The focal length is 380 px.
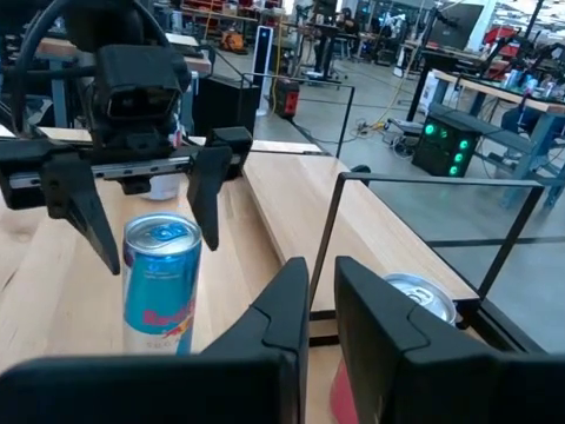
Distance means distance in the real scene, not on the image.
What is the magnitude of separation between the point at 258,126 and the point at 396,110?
5.667 ft

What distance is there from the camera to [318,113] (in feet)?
14.558

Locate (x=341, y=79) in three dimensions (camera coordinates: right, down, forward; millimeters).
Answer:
(729, -1629, 4718)

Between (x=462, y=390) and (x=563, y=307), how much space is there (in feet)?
7.999

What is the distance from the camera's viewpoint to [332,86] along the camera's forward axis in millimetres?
4834

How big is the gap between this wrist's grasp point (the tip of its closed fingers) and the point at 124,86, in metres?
0.201

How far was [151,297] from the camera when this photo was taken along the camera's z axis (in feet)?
0.793

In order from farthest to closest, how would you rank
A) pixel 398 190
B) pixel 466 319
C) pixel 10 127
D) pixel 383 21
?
1. pixel 383 21
2. pixel 398 190
3. pixel 10 127
4. pixel 466 319

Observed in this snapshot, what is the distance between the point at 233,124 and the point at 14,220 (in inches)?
85.04

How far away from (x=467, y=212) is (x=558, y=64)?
1383mm

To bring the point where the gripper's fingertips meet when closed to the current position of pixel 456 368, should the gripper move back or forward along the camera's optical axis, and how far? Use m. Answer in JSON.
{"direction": "back", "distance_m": 0.063}

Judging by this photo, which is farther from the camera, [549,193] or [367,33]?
[367,33]

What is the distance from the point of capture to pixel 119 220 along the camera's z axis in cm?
50.7

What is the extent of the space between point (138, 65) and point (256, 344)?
24.2 centimetres

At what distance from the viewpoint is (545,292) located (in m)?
2.066

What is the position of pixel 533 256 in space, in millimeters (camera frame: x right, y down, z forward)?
(1585, 278, 2416)

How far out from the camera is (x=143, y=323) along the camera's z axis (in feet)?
0.808

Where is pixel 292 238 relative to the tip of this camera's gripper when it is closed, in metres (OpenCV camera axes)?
(0.002, 0.013, 0.345)

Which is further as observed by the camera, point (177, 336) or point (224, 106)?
point (224, 106)

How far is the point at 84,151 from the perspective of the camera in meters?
0.266

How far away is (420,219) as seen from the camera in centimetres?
261.1

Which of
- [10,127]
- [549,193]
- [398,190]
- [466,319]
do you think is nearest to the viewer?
[466,319]

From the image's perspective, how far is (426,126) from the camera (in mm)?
3492

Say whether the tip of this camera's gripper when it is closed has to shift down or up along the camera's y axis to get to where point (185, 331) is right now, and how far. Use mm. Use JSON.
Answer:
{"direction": "down", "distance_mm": 64}

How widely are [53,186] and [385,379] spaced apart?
0.252 metres

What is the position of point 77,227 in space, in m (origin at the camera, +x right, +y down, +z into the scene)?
(-0.146, 0.011, 0.272)

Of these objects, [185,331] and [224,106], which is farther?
[224,106]
